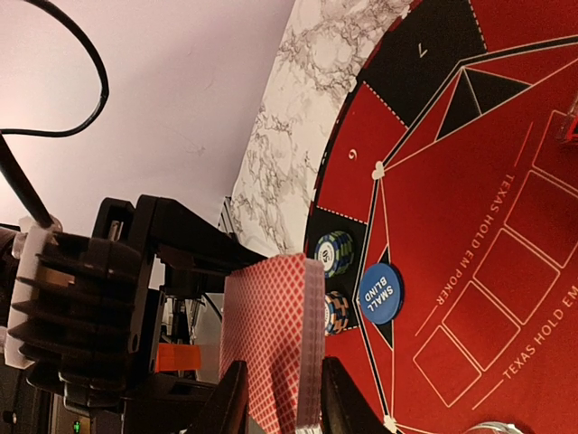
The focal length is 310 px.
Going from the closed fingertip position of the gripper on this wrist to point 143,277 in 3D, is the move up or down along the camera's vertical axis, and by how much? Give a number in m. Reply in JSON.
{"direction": "up", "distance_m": 0.024}

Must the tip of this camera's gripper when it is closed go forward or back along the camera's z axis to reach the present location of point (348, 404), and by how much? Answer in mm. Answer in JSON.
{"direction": "back", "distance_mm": 28}

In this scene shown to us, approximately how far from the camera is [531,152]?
133 mm

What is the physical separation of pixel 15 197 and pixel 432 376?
2.800 ft

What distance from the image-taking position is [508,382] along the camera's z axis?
0.408ft

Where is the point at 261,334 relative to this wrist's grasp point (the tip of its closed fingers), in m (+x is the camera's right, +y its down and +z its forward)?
(-0.009, -0.005, 0.021)

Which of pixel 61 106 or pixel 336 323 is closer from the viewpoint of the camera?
pixel 336 323

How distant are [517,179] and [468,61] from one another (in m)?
0.093

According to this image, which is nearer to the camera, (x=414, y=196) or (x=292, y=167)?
(x=414, y=196)

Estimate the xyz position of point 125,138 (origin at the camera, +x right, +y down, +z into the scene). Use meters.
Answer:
(-0.326, -0.157, 0.581)

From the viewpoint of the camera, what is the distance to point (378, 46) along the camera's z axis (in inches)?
10.49

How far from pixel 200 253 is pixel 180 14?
531mm

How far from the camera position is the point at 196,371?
83.0 centimetres

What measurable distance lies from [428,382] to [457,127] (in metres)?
0.174

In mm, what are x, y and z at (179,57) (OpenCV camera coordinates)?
(-194, -298, 520)

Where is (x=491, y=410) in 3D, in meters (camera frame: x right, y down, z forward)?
(0.122, 0.113, 0.128)

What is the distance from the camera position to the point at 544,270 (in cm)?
12.1

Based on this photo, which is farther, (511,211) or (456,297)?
(456,297)

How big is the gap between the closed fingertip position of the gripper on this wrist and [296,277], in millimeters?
33

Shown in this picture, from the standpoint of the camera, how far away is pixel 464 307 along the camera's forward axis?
164 mm

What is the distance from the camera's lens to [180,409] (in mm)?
111

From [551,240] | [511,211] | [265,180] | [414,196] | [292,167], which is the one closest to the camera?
[551,240]

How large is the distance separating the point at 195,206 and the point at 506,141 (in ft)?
2.178

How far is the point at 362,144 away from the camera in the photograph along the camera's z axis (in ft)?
0.917

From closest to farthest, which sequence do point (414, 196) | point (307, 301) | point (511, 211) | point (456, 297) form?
point (307, 301) < point (511, 211) < point (456, 297) < point (414, 196)

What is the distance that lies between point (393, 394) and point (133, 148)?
628 mm

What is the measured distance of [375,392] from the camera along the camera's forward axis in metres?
0.217
